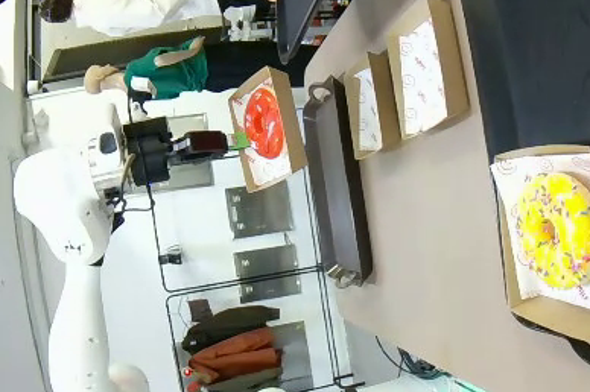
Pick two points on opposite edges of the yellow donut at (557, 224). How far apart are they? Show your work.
Actual size ~ 8.9 cm
Opposite edges: (552, 174), (562, 288)
Size in the image = sqrt((562 - 552)**2 + (288 - 174)**2) = 114 px
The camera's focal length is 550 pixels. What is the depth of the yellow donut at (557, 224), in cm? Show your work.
Depth = focal length * actual size / size in the image = 550 * 8.9 / 114 = 42.9 cm
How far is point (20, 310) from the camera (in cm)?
339.6
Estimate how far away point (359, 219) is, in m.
0.962
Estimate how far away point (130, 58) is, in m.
4.064
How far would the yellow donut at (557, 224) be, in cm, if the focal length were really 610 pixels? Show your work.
Depth = focal length * actual size / size in the image = 610 * 8.9 / 114 = 47.6 cm
